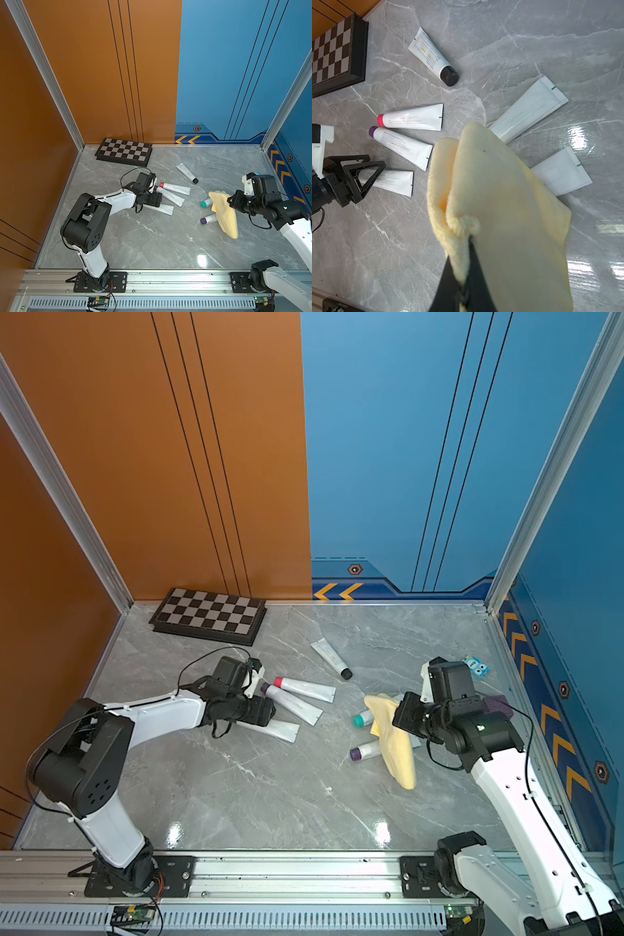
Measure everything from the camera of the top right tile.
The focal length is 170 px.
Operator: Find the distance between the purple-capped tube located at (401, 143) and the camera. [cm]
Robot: 36.4 cm
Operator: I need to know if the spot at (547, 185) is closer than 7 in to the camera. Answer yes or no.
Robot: no
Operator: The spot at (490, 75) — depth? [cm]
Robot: 29.7 cm
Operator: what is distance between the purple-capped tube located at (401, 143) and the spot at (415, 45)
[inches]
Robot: 7.7 in
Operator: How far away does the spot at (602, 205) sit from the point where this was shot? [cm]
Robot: 22.1 cm
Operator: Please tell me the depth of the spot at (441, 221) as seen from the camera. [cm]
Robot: 9.1 cm
